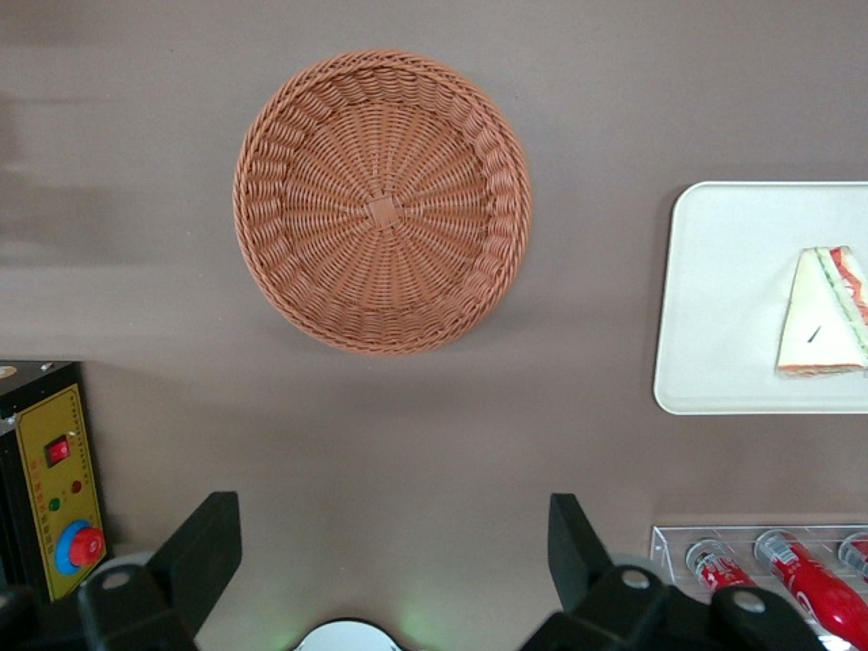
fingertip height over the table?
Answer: 44.1 centimetres
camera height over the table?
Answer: 58.6 centimetres
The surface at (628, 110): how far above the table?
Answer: 0.0 centimetres
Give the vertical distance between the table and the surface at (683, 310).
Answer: 0.0 centimetres
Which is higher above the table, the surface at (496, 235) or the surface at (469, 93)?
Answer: the surface at (469, 93)
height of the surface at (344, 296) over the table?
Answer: 1.6 centimetres
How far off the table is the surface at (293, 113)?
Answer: 4.2 centimetres
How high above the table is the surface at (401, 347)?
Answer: 5.5 centimetres
